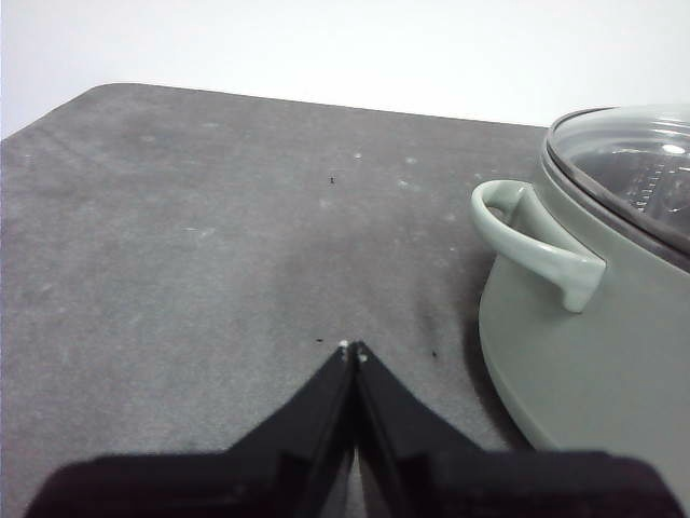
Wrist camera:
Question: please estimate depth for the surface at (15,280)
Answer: I'd say 322 mm.

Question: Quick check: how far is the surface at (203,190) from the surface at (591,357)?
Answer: roughly 370 mm

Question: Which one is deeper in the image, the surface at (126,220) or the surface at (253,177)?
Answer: The surface at (253,177) is further.

